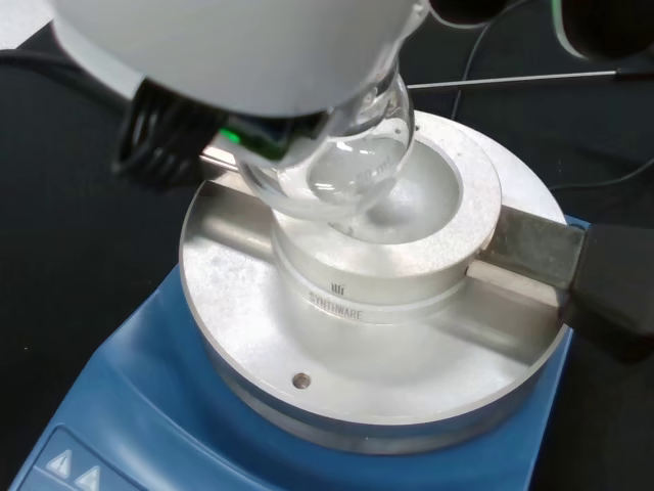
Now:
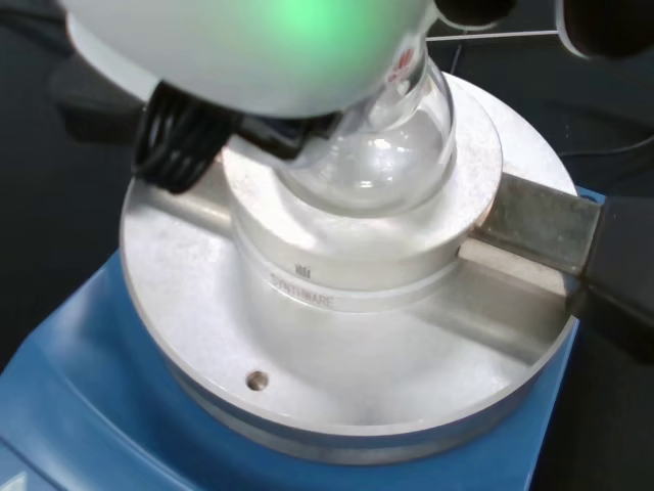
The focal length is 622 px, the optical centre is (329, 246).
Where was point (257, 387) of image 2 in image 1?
[301, 386]
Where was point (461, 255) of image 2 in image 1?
[469, 274]
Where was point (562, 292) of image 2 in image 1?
[555, 303]
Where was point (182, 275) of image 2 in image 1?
[234, 294]
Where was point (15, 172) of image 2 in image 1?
[64, 208]
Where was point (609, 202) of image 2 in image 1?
[591, 228]
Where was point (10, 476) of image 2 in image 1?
[85, 470]
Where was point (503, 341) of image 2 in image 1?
[506, 346]
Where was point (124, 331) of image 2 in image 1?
[178, 345]
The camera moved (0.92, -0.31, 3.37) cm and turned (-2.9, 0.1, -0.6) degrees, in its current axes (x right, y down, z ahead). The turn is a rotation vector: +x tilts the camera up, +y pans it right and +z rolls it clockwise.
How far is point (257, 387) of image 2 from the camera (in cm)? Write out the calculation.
Same point in image 1: (301, 386)
Lens distortion: small
Corrected for the turn = (301, 386) rotated by (2.9, -0.1, 0.6) degrees = (299, 353)
Disparity in x = 299 - 257 = 42 px
Pixels from centre = 299 - 329 = -30 px
Depth = (focal length · move right - pixels from centre · move ahead) / disparity = (622 · 0.92 - (-30) · 3.37) / 42 = (572.24 - (-101.1)) / 42 = 673.34 / 42 = 16.0 cm
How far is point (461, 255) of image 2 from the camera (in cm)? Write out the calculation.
Same point in image 1: (469, 274)
Lens distortion: small
Corrected for the turn = (469, 274) rotated by (2.9, -0.1, 0.6) degrees = (468, 244)
Disparity in y = 244 - 255 = -11 px
Pixels from centre = 244 - 246 = -2 px
Depth = (focal length · move down - pixels from centre · move ahead) / disparity = (622 · (-0.31) - (-2) · 3.37) / (-11) = (-192.82 - (-6.74)) / (-11) = -186.08 / (-11) = 16.9 cm
